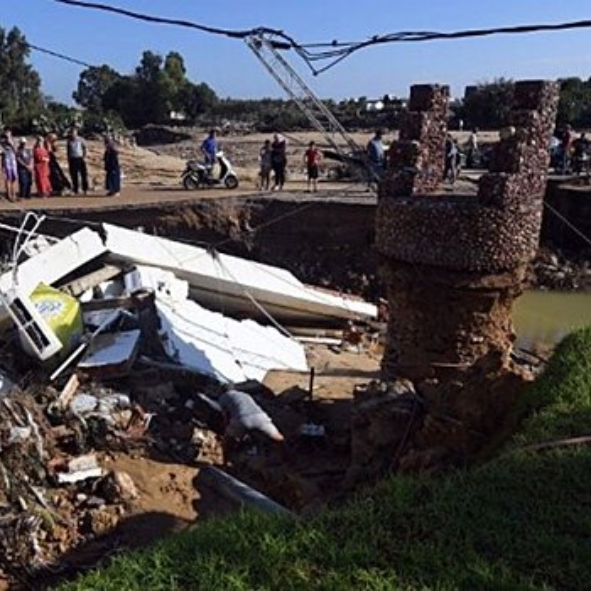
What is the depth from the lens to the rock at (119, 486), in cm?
582.8
